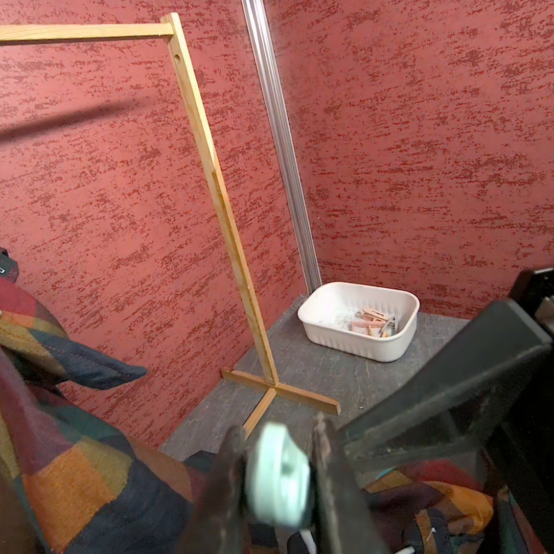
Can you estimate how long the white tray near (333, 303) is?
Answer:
Looks like 25.2 cm.
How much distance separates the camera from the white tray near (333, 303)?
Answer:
Roughly 84.7 cm from the viewpoint.
